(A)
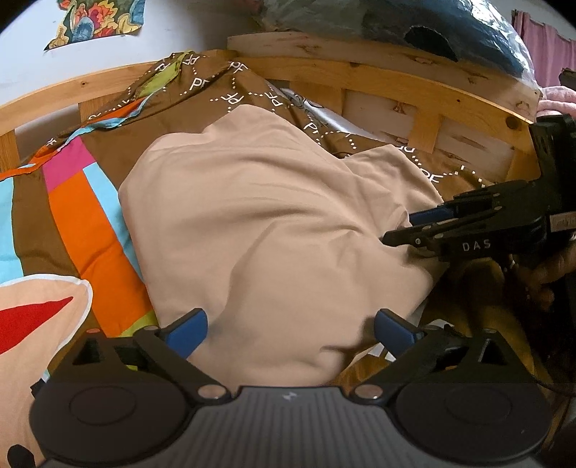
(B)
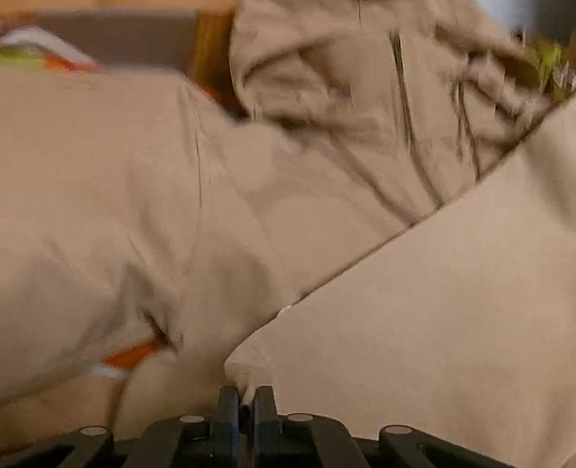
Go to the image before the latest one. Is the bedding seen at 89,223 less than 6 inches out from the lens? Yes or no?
No
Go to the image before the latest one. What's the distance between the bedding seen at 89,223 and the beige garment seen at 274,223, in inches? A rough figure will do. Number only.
9
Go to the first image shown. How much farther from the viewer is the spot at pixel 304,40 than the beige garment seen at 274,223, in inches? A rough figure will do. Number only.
10
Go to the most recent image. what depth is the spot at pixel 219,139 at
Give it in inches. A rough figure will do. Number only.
13
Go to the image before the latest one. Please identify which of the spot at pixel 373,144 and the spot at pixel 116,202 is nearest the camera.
spot at pixel 116,202
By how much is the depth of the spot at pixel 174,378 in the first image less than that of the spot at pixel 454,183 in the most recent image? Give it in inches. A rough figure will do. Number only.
12
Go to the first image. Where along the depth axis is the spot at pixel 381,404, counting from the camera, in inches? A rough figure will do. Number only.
2
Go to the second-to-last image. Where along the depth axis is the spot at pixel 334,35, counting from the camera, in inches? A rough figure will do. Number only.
15
